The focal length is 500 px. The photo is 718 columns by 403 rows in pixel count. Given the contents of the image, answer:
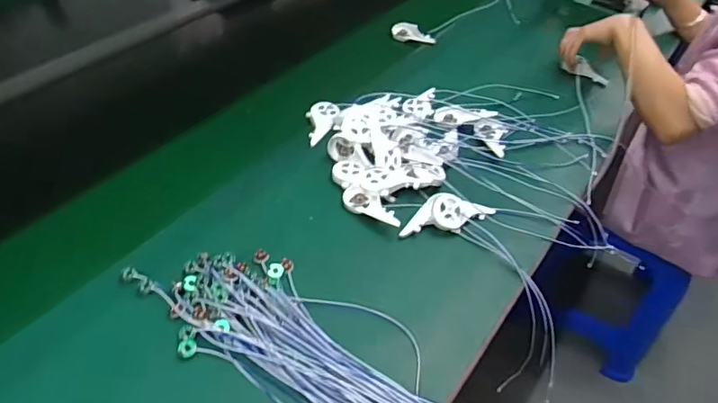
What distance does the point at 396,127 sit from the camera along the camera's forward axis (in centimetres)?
73.2

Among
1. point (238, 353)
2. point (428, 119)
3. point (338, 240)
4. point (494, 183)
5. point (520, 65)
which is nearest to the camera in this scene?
point (238, 353)

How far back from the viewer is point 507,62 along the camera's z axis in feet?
3.022

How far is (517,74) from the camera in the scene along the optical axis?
89.7cm

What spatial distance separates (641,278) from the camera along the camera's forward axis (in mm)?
1216

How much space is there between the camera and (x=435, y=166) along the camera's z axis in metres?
0.697

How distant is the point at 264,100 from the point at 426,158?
30.4cm

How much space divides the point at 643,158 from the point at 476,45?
0.393 m

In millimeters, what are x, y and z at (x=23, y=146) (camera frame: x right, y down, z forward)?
(-820, -135, 1234)

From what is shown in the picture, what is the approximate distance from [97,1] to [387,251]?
117.4 centimetres

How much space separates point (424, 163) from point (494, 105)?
221 mm

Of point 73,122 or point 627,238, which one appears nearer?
point 627,238

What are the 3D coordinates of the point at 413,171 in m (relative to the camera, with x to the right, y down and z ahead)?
(0.075, -0.042, 0.696)

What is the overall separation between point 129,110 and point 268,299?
1.023m

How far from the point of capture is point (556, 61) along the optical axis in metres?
0.932

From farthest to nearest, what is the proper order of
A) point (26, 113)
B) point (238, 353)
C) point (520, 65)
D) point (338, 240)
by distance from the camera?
point (26, 113) → point (520, 65) → point (338, 240) → point (238, 353)

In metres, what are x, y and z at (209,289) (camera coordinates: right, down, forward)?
(-0.164, 0.096, 0.551)

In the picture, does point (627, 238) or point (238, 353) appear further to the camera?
point (627, 238)

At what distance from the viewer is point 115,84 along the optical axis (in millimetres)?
1311

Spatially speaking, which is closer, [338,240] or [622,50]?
[338,240]

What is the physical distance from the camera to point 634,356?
131.0 centimetres

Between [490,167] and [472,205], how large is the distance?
0.291 ft

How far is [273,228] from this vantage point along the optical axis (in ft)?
2.113
